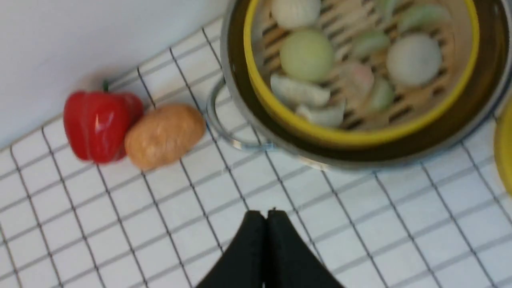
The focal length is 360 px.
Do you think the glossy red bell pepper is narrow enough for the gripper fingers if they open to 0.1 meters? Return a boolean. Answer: true
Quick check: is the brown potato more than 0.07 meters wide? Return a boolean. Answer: false
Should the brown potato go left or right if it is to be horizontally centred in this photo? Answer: right
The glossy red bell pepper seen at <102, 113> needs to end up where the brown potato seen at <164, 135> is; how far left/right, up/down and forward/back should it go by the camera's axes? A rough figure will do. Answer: right by 0.06 meters, then down by 0.02 meters, then forward by 0.00 meters
